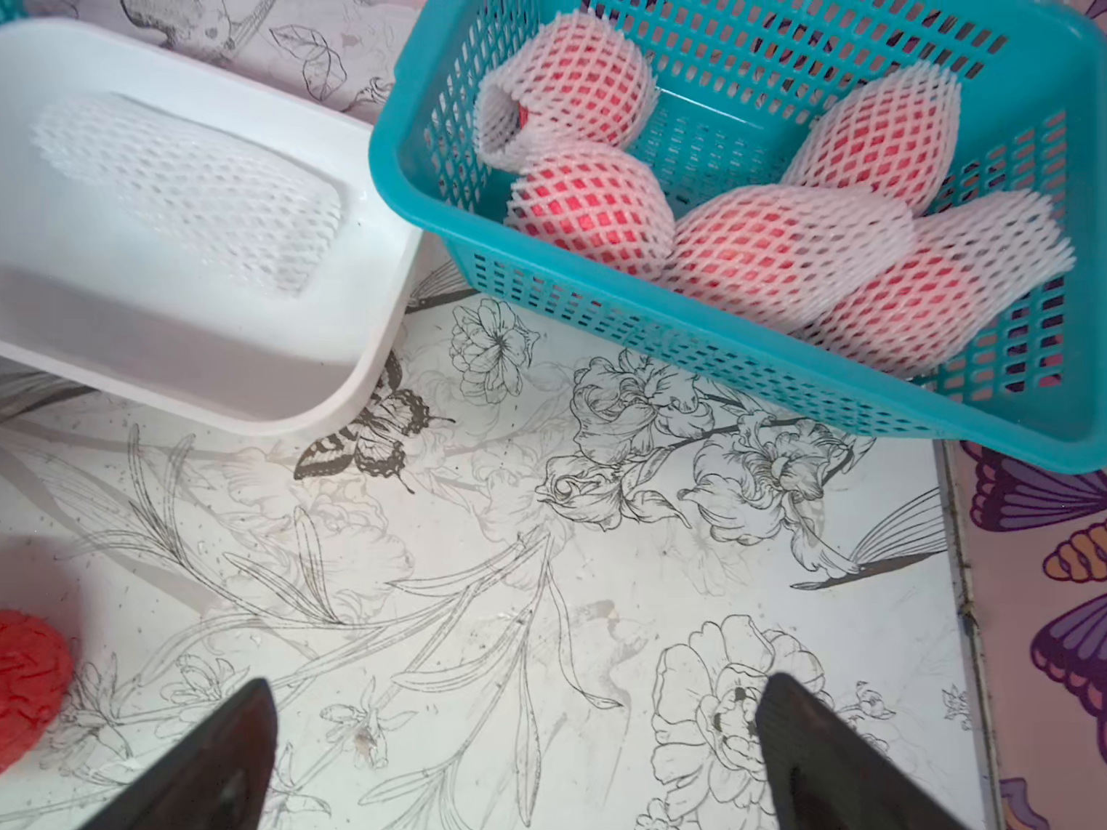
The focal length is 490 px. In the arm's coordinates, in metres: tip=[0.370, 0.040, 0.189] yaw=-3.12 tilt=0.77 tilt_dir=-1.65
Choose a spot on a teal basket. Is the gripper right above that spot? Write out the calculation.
Teal basket: pixel (754, 65)
Where the gripper would land: (486, 634)
Gap right in the image ≈ 0.169 m
Gap up in the image ≈ 0.336 m
Image right, in the arm's axes = (cos(yaw), sin(yaw)) = (cos(-3.12), sin(-3.12)) = (-1.000, -0.022)
Image up, in the arm's axes = (-sin(yaw), cos(yaw)) = (0.022, -1.000)
Move = gap right × image right + gap up × image up = 0.169 × (-1.000, -0.022) + 0.336 × (0.022, -1.000) = (-0.162, -0.340) m
New position = tip + move = (0.370, 0.040) + (-0.162, -0.340) = (0.208, -0.300) m
Distance to move = √((-0.162)² + (-0.340)²) = 0.377 m
Lined up (within 0.02 m)? 0.377 ≥ 0.02, so no
